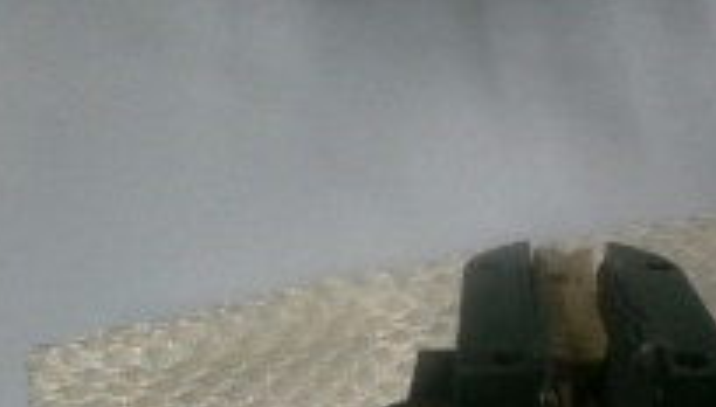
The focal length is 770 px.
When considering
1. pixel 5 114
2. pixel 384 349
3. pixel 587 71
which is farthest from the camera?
pixel 5 114

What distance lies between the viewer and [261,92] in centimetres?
15.7

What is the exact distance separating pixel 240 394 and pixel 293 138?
50 mm

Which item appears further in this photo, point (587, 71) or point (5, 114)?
point (5, 114)

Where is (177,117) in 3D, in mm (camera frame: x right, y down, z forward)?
(-34, -16, 158)

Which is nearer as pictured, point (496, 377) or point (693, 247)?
point (496, 377)

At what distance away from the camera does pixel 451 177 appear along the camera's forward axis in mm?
139

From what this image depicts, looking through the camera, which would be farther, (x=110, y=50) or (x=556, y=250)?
(x=110, y=50)

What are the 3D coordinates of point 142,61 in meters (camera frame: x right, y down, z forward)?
(-0.042, -0.028, 0.167)

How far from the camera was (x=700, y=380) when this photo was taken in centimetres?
6.4

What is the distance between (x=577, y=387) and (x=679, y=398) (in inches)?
0.83

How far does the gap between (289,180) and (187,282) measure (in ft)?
0.084

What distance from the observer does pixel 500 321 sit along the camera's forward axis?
0.078 m

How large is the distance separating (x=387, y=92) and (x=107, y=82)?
2.26 inches

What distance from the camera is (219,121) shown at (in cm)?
15.6

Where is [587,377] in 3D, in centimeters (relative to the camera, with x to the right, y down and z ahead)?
(2.7, 2.0, 8.5)

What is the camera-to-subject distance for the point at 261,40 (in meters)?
0.163

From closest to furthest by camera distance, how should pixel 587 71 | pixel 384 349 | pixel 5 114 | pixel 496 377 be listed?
pixel 496 377
pixel 384 349
pixel 587 71
pixel 5 114

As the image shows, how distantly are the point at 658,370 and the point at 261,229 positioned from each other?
0.291 feet

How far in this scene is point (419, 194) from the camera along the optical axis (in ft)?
0.457

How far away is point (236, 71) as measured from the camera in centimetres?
16.0

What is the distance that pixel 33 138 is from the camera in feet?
0.535

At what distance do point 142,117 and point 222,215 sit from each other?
0.029 meters
